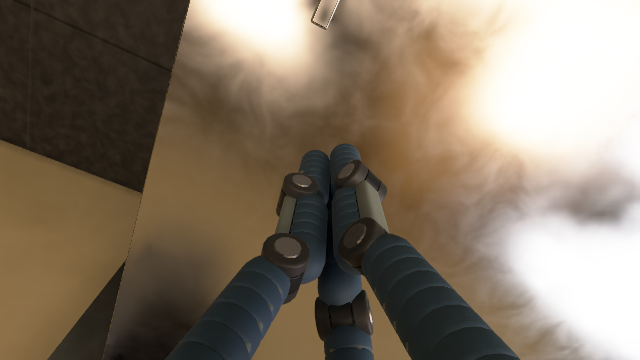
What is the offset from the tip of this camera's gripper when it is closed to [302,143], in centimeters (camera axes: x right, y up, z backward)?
(-2.6, 3.9, -19.6)

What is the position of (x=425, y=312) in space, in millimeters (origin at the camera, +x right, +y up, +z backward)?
(20, -25, -62)

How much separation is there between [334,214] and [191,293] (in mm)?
446

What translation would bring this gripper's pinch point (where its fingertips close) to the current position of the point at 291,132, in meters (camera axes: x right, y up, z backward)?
(-0.038, 0.050, -0.190)

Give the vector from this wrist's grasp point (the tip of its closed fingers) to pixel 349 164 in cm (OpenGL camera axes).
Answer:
(0.6, 0.4, 3.3)

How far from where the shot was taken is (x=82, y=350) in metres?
0.672

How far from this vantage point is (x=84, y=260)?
1121 mm

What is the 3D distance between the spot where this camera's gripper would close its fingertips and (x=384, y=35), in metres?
0.203

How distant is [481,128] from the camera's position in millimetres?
349

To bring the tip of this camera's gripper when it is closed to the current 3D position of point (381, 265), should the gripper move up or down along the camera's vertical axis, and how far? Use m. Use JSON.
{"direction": "down", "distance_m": 0.023}

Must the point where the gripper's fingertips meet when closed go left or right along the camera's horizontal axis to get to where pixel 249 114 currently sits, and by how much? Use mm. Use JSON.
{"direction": "left", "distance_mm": 82}

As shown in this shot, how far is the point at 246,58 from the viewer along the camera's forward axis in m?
0.321

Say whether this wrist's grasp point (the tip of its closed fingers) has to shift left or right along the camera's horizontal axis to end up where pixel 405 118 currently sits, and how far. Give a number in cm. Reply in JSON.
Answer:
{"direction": "right", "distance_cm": 8.5}

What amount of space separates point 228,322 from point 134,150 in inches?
60.49

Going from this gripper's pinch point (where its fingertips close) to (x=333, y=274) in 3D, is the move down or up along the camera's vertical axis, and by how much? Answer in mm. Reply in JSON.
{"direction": "down", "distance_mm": 35}

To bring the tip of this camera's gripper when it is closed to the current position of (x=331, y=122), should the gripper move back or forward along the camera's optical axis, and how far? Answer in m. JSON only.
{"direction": "forward", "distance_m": 0.184}

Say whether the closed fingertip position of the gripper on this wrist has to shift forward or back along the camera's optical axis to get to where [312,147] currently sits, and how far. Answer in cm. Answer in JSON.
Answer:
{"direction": "forward", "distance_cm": 19.8}

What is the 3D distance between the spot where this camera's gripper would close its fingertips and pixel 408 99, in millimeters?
207

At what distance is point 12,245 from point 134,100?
63.5 cm

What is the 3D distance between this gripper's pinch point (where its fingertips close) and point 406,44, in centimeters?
20.7
